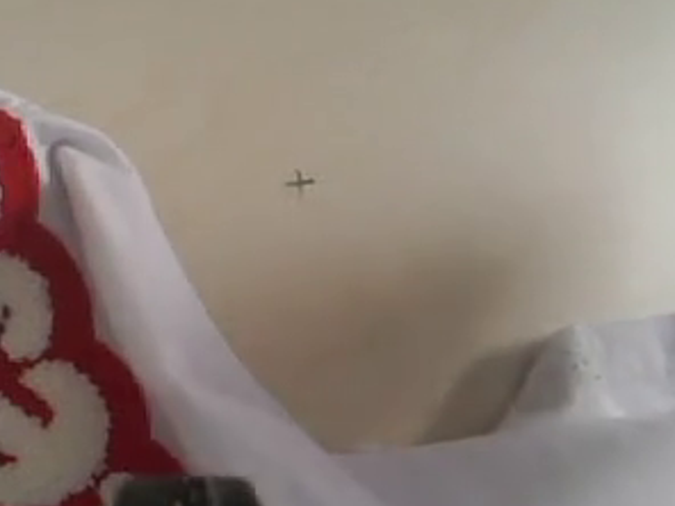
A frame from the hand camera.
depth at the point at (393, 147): 14.1 inches.
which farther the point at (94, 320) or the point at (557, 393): The point at (557, 393).
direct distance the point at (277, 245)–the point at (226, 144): 1.4 inches.
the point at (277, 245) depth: 13.1 inches.
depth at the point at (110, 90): 12.9 inches.
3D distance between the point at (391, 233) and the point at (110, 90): 3.8 inches.
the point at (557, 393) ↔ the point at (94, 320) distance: 5.6 inches.
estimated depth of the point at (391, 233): 13.7 inches.
